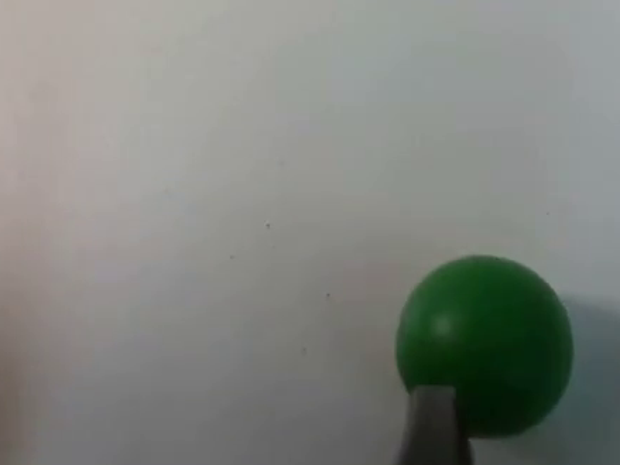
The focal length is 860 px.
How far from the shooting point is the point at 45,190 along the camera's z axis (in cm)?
26.1

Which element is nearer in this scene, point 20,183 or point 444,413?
point 444,413

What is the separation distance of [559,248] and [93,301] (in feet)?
0.435

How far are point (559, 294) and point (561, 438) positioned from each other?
38 millimetres

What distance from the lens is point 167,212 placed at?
0.254m

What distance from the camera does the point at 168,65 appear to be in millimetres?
264

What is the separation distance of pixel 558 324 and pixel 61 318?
0.139m

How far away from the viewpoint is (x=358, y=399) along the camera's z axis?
236 millimetres

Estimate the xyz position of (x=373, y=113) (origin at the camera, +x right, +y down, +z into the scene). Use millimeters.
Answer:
(19, -35, 251)

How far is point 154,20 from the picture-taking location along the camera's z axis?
0.268 meters

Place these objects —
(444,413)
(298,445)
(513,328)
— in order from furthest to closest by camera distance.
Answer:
(298,445) > (513,328) > (444,413)

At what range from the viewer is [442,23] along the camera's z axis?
0.254 metres

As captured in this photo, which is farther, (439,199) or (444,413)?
(439,199)

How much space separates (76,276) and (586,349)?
5.70 inches

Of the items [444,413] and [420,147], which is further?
[420,147]

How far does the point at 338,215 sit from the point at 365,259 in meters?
0.015

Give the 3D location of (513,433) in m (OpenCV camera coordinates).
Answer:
(0.046, 0.046, 0.195)

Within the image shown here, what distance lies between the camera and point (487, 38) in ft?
0.823

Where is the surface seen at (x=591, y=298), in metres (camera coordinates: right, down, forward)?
(0.077, 0.018, 0.231)

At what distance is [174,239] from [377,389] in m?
0.073

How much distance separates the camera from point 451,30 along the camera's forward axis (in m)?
0.253

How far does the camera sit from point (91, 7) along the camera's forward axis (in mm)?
272

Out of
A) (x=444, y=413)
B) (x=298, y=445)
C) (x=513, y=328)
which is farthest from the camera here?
(x=298, y=445)
